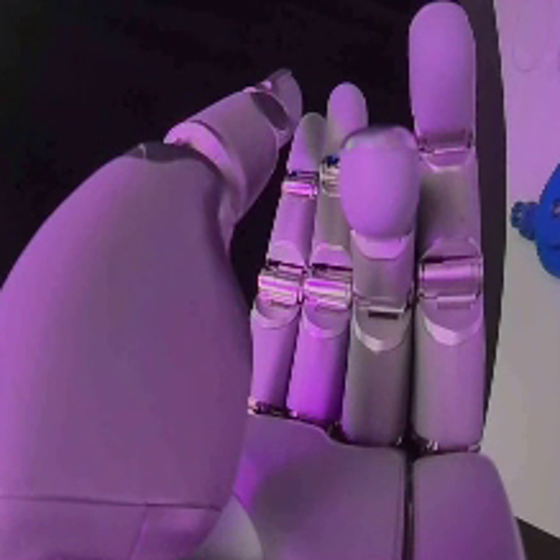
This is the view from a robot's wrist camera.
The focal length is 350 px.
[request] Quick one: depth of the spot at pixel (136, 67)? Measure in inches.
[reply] 25.8 in
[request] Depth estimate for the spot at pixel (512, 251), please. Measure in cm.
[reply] 25.5 cm
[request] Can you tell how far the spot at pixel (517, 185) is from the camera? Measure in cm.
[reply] 25.6 cm
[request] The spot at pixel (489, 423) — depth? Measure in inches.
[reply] 9.6 in
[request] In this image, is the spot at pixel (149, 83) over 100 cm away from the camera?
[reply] no
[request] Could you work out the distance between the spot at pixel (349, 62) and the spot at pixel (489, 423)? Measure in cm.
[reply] 60.8 cm
